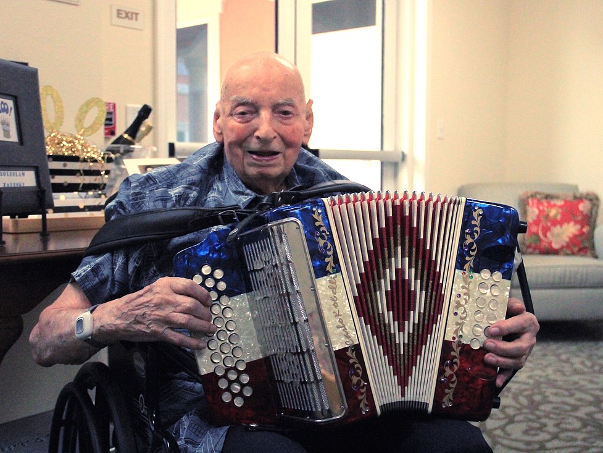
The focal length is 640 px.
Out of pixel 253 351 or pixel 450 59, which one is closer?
pixel 253 351

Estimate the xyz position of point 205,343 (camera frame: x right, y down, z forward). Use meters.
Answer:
(-0.15, 0.18, 0.97)

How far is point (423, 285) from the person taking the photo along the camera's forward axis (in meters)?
1.03

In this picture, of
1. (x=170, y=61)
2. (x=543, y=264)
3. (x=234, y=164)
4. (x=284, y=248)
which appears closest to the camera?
(x=284, y=248)

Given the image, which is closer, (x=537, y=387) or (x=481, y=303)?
(x=481, y=303)

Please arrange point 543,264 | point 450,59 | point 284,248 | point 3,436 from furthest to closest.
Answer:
1. point 450,59
2. point 543,264
3. point 3,436
4. point 284,248

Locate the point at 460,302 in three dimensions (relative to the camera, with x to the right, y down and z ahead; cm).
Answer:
(26, 12, 103)

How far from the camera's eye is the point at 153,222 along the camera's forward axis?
43.4 inches

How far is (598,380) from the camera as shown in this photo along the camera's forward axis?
8.99 ft

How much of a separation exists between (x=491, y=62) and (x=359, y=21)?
115 cm

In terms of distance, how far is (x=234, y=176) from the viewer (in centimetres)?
129

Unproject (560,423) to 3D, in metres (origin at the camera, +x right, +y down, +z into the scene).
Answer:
(0.93, 0.71, 2.28)

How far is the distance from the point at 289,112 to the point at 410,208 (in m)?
0.38

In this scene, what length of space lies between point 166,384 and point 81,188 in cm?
78

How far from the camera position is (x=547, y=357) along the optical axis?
3.12 metres

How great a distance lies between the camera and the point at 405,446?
106cm

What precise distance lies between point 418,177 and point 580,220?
0.96m

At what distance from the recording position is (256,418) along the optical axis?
3.29ft

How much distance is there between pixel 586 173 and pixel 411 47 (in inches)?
55.8

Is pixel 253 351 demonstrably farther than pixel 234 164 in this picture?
No

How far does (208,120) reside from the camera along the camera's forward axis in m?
2.97

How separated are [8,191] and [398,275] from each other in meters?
0.87

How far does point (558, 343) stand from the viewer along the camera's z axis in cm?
337
